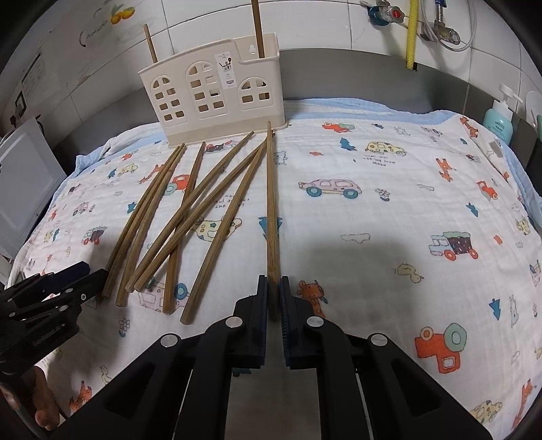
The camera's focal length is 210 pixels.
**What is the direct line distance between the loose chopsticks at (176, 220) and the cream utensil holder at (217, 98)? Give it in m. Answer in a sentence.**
The real-world distance between the loose chopsticks at (176, 220) and the cream utensil holder at (217, 98) is approximately 0.175 m.

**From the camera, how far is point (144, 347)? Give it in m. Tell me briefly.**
The picture puts point (144, 347) at a depth of 0.108 m.

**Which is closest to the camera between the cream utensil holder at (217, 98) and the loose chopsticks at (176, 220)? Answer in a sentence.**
Comparing the cream utensil holder at (217, 98) and the loose chopsticks at (176, 220), the smaller distance from the camera belongs to the loose chopsticks.

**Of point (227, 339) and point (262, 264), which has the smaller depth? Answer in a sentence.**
Looking at point (227, 339) and point (262, 264), what sits nearer the lens is point (227, 339).

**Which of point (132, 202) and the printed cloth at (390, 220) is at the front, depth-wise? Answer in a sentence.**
Between point (132, 202) and the printed cloth at (390, 220), the one closer to the camera is the printed cloth at (390, 220).

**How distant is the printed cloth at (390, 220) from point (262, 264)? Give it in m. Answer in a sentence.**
From point (262, 264) to the printed cloth at (390, 220) it is 0.106 m.

